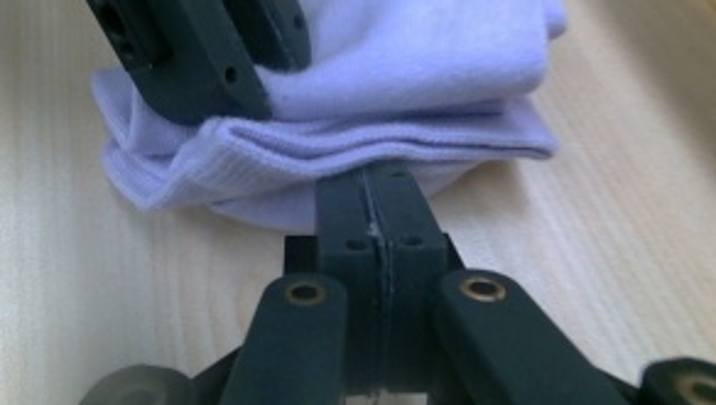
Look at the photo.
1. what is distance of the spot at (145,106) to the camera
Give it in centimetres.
10
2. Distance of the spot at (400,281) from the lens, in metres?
0.07
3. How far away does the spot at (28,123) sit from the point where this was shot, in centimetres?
14
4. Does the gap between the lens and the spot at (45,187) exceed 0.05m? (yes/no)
Yes
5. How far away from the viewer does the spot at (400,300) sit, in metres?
0.07
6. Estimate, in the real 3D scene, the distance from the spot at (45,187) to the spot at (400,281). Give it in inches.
4
